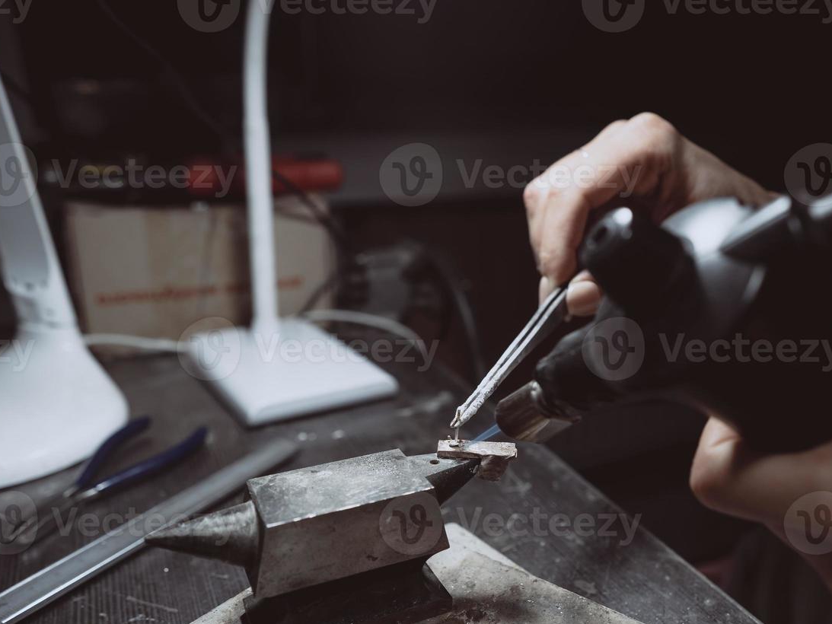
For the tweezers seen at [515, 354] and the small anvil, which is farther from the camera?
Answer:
The tweezers.
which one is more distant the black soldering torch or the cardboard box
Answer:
The cardboard box.
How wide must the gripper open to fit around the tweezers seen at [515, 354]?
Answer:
1 centimetre.
